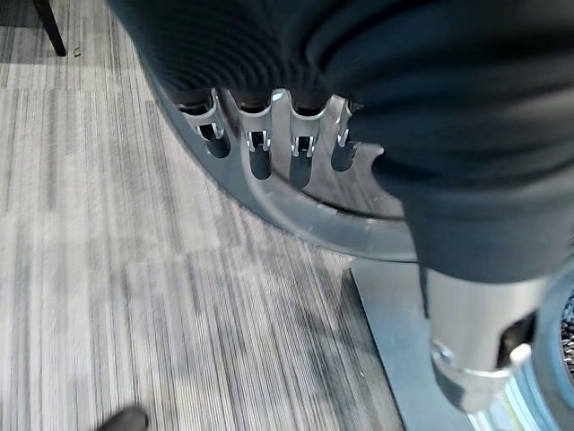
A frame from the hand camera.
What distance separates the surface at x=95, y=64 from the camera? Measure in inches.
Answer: 27.4 inches
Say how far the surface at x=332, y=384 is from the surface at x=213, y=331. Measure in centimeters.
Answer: 24.2 centimeters
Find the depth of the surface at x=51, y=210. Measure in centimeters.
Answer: 53.4 centimeters
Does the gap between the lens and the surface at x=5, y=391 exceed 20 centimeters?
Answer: Yes
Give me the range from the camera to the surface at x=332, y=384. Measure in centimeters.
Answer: 52.9 centimeters
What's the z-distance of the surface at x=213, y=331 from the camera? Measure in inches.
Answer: 20.3 inches
